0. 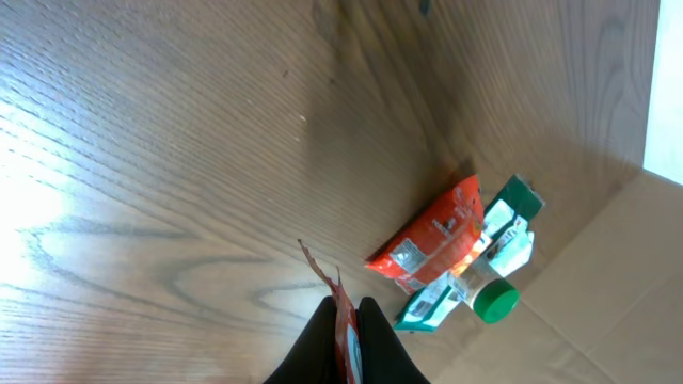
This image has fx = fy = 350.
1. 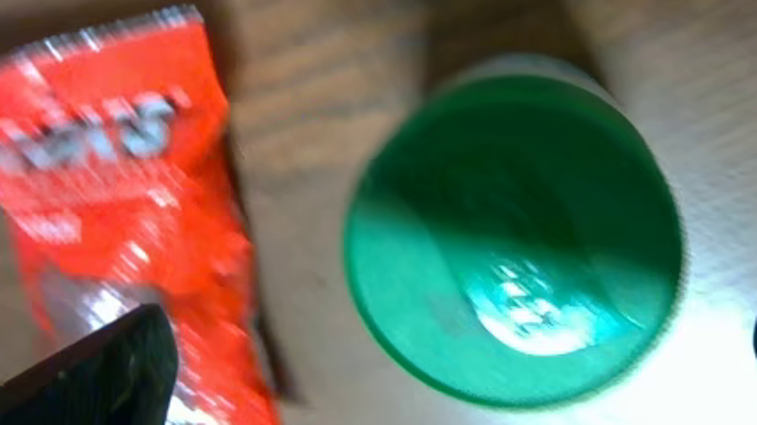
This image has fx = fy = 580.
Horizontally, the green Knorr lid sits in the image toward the right.
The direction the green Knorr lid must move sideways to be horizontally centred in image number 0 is left.
